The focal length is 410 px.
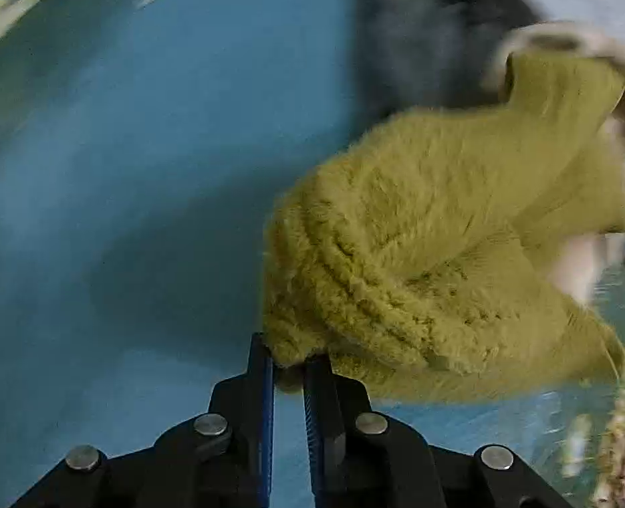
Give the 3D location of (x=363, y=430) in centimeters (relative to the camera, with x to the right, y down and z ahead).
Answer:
(1.1, 3.7, 8.0)

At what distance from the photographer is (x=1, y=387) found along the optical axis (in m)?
0.198

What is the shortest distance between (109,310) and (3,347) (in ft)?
0.257

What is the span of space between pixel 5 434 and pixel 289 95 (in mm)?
317

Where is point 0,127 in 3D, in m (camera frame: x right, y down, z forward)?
(-0.209, -0.084, 0.208)

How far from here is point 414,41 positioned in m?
0.301

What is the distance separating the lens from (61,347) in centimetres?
21.8

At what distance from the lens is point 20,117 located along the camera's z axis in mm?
215

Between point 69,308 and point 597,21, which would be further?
point 597,21

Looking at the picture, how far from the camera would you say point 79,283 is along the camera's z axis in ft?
0.745

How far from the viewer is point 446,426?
1.106 ft

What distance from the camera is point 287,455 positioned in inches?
10.69

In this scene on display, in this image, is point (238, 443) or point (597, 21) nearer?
point (238, 443)

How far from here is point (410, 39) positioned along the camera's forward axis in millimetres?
302

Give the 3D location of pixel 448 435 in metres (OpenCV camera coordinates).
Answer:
(0.126, 0.166, 0.338)

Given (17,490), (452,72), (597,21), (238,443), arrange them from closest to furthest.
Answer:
(238,443), (17,490), (452,72), (597,21)

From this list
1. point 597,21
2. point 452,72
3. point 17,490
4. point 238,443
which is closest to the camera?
point 238,443

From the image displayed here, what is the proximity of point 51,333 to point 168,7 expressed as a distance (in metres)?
0.251

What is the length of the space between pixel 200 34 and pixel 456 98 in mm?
200

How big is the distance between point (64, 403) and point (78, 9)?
0.930ft

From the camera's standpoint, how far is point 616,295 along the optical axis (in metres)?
0.472
